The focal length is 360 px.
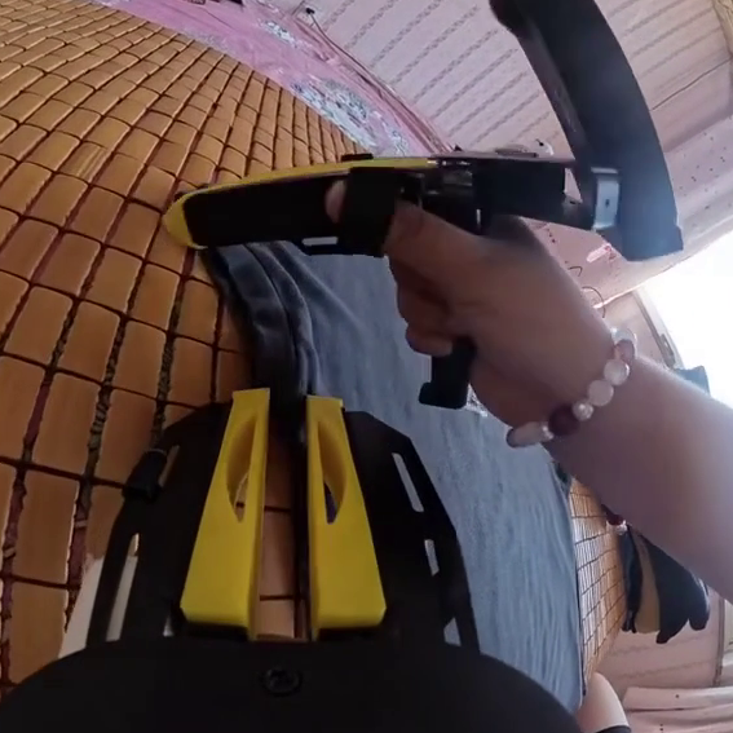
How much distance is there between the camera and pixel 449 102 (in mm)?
1353

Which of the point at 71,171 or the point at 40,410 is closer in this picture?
the point at 40,410

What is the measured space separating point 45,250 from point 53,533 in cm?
11.8

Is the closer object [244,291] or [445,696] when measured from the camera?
[445,696]

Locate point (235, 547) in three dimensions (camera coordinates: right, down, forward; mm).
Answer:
(-25, 37, 64)

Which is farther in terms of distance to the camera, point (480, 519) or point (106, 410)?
point (480, 519)

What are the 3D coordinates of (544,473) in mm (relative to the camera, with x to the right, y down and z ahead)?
(223, 125, 413)

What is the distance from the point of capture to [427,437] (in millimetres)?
253

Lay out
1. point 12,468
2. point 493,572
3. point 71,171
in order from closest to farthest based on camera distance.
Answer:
1. point 12,468
2. point 71,171
3. point 493,572

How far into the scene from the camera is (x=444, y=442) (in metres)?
0.268

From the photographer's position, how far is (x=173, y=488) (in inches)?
2.90

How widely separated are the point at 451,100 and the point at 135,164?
1.650 m

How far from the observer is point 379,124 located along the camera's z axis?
0.667 metres

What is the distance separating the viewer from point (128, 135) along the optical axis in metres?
0.173

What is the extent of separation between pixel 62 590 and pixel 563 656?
457 millimetres

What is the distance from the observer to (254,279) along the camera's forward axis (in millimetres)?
183

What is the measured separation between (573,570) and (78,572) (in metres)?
0.502

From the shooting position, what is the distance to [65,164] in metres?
0.133

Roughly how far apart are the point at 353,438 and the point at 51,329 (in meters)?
0.120

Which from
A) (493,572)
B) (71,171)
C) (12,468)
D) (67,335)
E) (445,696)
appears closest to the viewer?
(445,696)

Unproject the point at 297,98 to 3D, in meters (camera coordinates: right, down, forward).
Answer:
(-0.077, -0.370, 0.421)

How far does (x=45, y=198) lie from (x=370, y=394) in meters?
0.212

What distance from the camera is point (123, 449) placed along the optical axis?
10.7 cm
